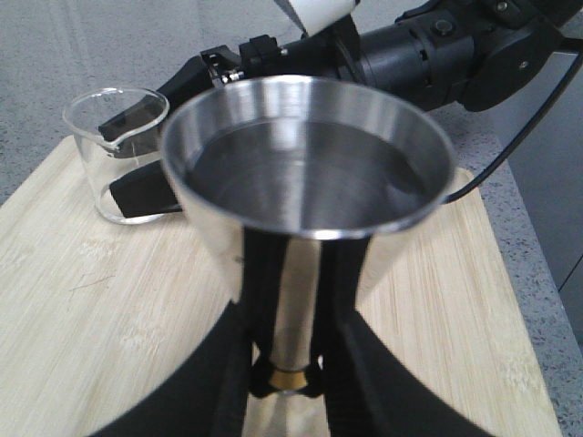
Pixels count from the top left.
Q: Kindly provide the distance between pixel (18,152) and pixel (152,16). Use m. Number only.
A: 0.29
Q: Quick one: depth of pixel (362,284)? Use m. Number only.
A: 0.07
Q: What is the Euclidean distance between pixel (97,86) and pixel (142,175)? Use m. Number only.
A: 0.23
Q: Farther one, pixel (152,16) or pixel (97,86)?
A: pixel (152,16)
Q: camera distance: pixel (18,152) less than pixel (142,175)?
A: no
